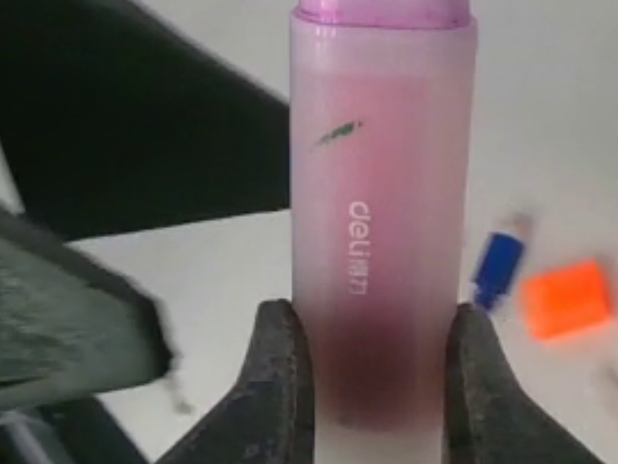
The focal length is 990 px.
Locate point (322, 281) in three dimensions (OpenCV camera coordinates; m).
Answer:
(0.002, 0.007, 0.135)

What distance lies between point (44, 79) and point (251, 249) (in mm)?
291

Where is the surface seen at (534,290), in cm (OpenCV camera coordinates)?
(9.0, 2.3, 38.7)

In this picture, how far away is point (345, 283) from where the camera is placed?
13.3cm

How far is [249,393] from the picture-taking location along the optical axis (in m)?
0.107

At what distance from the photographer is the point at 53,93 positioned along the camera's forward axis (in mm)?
218

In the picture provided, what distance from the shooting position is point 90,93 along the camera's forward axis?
214 mm

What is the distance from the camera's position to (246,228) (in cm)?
51.2

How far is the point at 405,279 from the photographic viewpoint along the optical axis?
0.432 feet

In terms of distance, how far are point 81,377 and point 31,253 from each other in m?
0.018

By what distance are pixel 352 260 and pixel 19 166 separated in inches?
4.72

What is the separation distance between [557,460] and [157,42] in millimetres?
143

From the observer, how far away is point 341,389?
5.43 inches

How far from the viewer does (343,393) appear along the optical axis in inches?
5.45

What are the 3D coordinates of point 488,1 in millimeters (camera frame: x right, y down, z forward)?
(89, -113, 478)

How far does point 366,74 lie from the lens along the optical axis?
12.2 cm
